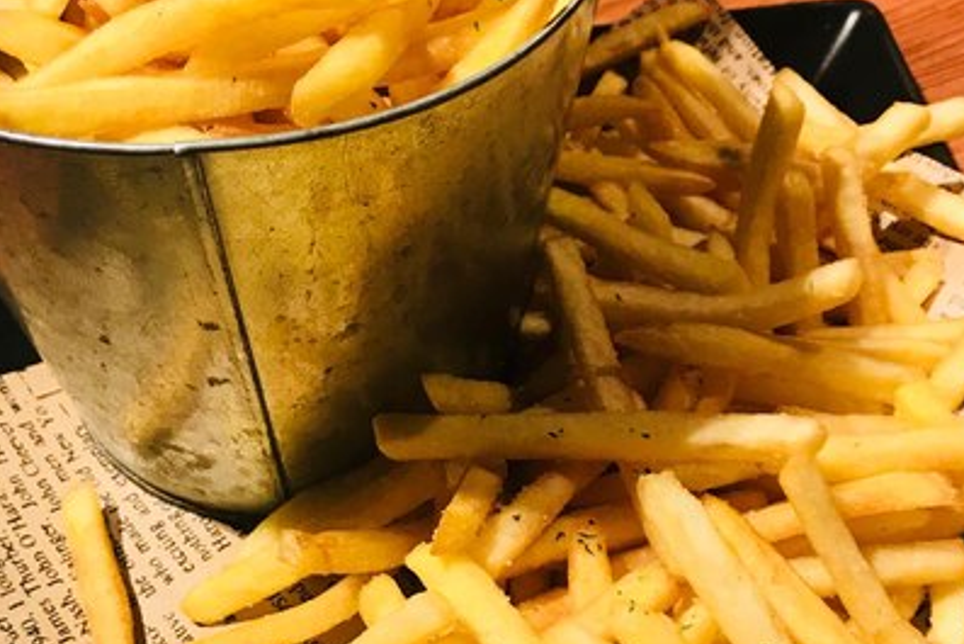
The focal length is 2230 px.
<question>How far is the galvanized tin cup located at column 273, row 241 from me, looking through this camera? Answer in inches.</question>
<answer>13.2 inches</answer>
